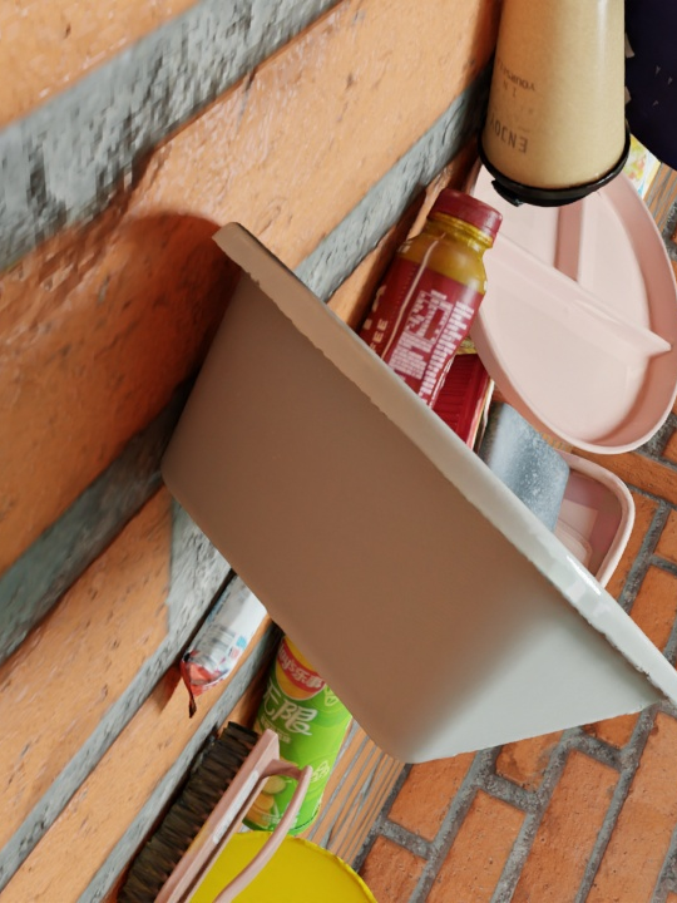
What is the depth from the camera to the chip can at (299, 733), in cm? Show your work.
Edge pixels: (307, 661), (252, 829)
True size parallel to the image plane ~ 13.0 cm
Apparent size = sqrt((307 - 252)**2 + (829 - 661)**2) = 177 px
Focal length ~ 1150 px
Depth = focal length * true size / apparent size = 1150 * 13.0 / 177 = 84.5 cm
